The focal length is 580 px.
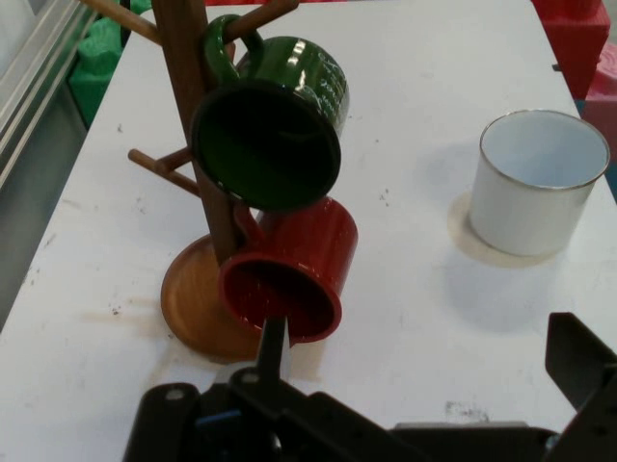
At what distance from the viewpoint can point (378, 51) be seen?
81.1 cm

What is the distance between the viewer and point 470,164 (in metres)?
0.653

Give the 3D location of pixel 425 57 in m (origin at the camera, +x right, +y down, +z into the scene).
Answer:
(0.158, -0.236, 0.794)

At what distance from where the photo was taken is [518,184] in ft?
1.618

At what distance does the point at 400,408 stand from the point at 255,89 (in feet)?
0.942

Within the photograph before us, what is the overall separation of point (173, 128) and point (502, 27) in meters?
0.482

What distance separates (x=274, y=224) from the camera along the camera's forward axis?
0.436 meters

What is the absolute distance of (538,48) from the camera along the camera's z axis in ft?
2.594

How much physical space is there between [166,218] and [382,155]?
0.828 ft

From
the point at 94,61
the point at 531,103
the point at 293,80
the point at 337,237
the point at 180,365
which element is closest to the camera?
the point at 293,80

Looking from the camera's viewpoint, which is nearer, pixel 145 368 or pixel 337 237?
pixel 337 237

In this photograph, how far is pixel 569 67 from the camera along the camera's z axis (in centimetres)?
105.4

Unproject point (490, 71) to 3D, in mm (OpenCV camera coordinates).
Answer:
(235, -208, 764)

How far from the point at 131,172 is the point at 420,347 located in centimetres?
38.4

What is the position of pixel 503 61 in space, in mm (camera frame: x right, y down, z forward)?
(257, -225, 777)

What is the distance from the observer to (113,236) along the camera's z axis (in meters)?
0.610

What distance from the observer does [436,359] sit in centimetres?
49.6

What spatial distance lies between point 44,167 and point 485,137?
0.751 m

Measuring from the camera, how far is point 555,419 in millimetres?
456

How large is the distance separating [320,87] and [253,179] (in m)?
0.079

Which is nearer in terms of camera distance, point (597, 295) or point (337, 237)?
point (337, 237)

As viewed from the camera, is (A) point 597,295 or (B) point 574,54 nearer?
(A) point 597,295

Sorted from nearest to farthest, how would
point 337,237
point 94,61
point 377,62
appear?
point 337,237 < point 377,62 < point 94,61
